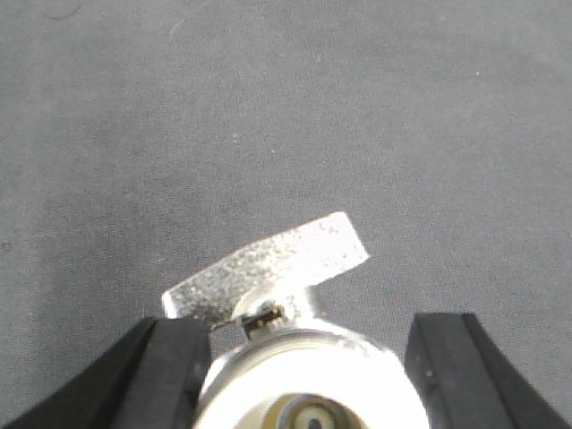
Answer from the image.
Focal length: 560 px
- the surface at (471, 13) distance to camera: 537 millimetres
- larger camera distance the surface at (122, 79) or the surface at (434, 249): the surface at (122, 79)
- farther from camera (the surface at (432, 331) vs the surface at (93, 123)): the surface at (93, 123)
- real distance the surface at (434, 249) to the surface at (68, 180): 312 millimetres
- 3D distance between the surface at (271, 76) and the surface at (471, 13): 208 millimetres
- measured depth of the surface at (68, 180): 483 millimetres
